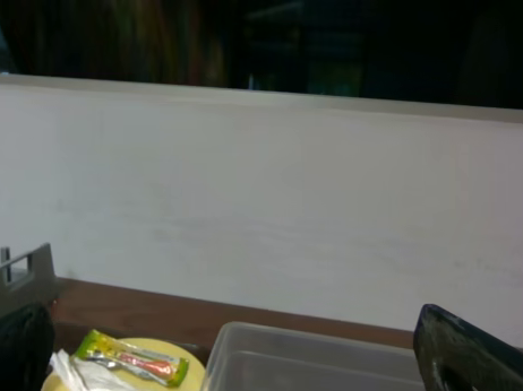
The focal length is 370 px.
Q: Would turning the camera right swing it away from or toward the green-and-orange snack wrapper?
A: Away from.
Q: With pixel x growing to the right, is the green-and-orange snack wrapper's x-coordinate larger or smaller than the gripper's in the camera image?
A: Smaller.
